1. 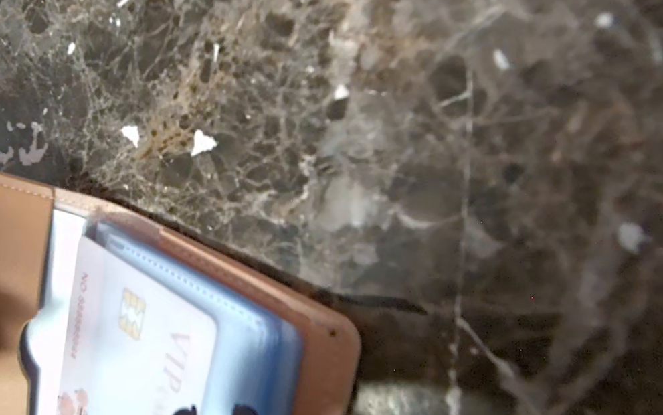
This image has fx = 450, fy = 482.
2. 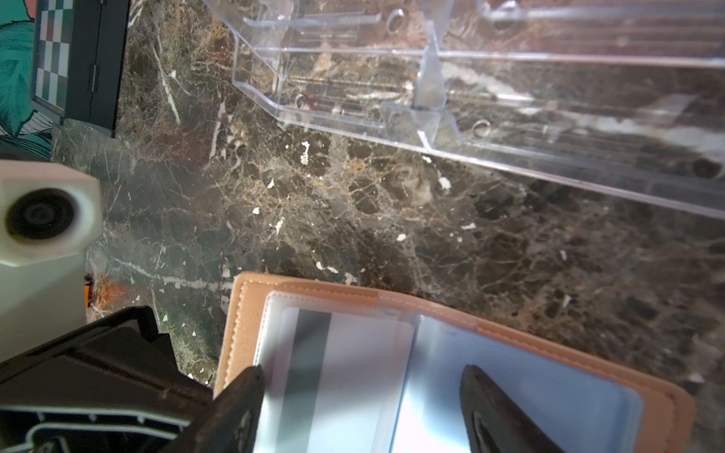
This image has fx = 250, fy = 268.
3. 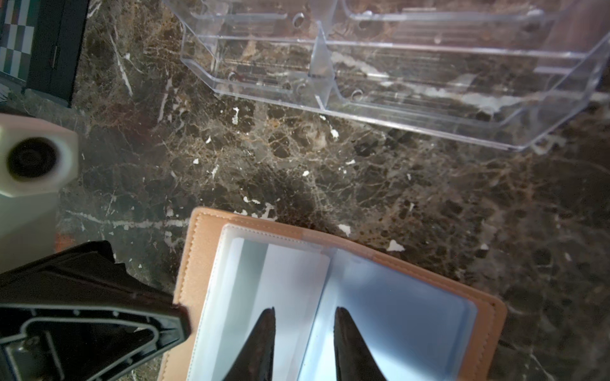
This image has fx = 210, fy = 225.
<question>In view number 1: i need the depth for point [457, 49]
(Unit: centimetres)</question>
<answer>8.6</answer>
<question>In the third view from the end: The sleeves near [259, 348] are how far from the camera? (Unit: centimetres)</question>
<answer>10.0</answer>
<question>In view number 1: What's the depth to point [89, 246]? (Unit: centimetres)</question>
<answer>11.8</answer>
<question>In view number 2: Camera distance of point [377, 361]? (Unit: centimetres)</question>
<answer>9.3</answer>
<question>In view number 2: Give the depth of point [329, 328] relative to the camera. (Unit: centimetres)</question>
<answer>9.2</answer>
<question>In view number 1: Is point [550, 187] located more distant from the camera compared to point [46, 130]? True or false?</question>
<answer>false</answer>
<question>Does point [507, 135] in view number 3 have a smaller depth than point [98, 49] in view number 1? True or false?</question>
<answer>true</answer>
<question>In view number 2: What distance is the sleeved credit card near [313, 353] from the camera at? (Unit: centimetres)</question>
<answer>9.1</answer>
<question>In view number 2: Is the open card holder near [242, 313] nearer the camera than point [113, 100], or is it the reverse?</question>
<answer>open card holder near [242, 313]</answer>
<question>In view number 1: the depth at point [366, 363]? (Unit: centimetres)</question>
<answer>9.9</answer>
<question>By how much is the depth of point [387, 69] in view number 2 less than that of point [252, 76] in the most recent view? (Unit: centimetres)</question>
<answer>3.5</answer>
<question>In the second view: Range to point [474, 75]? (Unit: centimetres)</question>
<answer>10.2</answer>
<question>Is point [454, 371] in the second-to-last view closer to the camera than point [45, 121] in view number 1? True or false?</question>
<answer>true</answer>
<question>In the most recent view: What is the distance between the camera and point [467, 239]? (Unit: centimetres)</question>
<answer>10.3</answer>
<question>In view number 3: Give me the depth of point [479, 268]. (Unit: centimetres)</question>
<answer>10.1</answer>
